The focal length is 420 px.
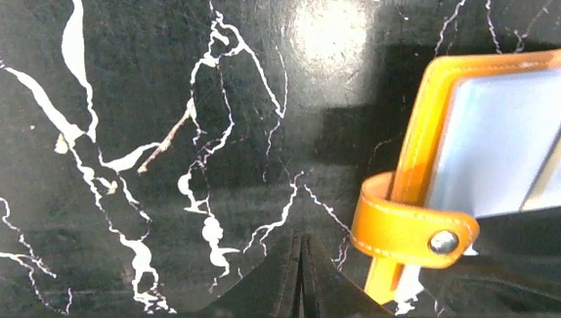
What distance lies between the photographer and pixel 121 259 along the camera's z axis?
0.19m

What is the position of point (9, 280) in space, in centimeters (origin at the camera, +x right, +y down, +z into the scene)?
(-11.7, 5.3, 18.6)

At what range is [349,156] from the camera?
0.556ft

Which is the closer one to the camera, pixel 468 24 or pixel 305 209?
pixel 468 24

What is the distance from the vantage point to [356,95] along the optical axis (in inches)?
6.15

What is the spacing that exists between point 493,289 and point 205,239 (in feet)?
0.38

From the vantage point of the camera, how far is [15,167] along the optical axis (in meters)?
0.16

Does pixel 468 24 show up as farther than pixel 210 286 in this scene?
No

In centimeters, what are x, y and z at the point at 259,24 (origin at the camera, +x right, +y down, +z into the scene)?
(-0.6, -4.3, 14.0)

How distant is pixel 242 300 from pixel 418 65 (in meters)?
0.11

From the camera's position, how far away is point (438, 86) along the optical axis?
0.402 ft

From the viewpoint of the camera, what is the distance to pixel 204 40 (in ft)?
0.46

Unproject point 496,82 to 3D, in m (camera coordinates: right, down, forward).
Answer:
(0.067, -0.024, 0.128)

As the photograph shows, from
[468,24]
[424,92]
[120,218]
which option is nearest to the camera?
[424,92]

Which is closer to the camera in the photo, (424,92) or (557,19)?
(424,92)

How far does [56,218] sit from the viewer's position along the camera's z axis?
0.561 feet

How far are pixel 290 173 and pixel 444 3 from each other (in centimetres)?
8.2

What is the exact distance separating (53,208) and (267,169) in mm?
85

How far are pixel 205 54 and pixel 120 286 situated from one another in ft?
0.38

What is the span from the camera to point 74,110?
0.15m

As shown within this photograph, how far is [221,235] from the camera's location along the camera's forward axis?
0.18 metres

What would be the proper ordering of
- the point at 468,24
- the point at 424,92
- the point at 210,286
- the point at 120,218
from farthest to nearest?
1. the point at 210,286
2. the point at 120,218
3. the point at 468,24
4. the point at 424,92

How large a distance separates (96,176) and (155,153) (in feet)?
0.08
